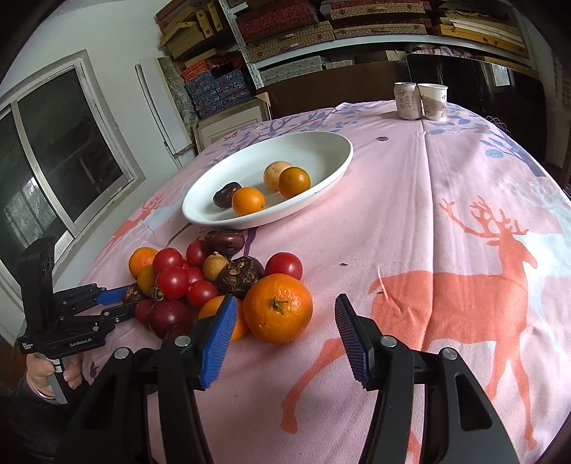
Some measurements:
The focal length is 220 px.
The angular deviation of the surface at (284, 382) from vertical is 90 deg.
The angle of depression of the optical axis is 35 deg.
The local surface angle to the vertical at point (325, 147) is 53 deg.
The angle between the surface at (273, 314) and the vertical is 47 deg.
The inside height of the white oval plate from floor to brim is 3.2cm.
